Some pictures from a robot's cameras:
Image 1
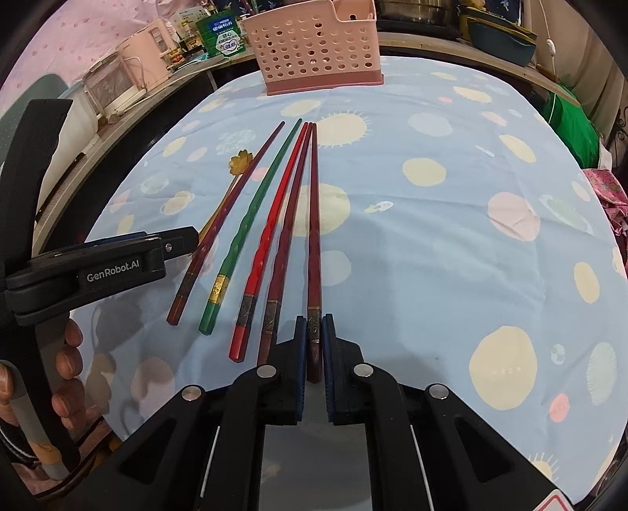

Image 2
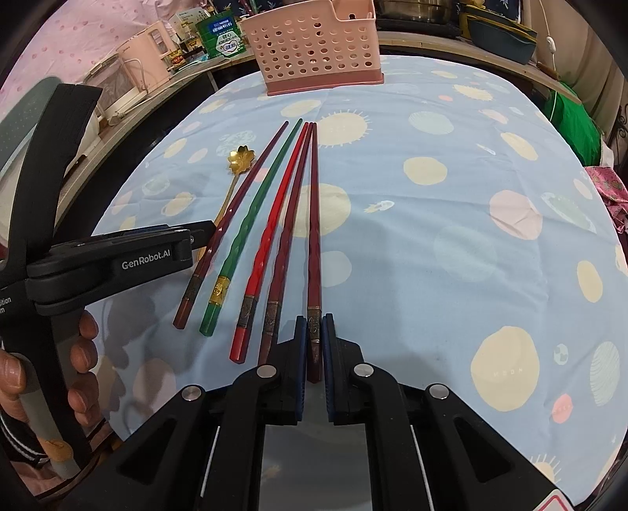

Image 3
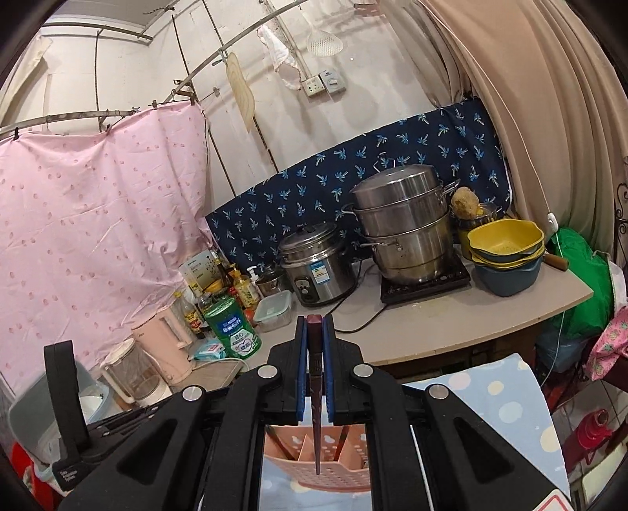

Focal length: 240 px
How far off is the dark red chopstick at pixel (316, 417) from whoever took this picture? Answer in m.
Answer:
0.107
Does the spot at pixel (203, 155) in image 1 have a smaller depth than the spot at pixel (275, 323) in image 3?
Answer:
yes
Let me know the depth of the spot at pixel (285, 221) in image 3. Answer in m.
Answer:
1.118
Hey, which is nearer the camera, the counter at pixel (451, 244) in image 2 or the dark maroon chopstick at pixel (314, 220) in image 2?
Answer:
counter
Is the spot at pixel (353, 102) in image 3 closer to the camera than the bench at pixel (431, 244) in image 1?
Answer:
no
